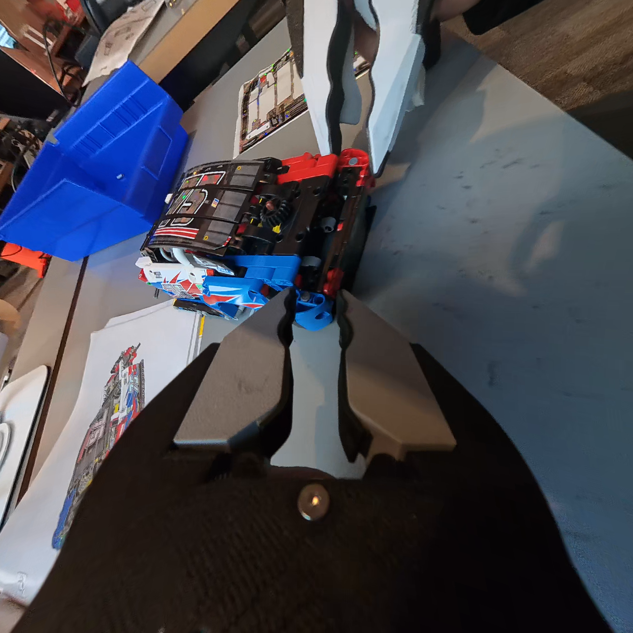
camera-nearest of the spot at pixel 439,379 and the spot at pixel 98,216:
the spot at pixel 439,379
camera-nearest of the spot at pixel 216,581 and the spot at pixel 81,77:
the spot at pixel 216,581
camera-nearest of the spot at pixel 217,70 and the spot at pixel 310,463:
the spot at pixel 310,463
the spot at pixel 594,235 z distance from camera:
0.131 m
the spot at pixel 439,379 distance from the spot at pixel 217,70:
0.646 m
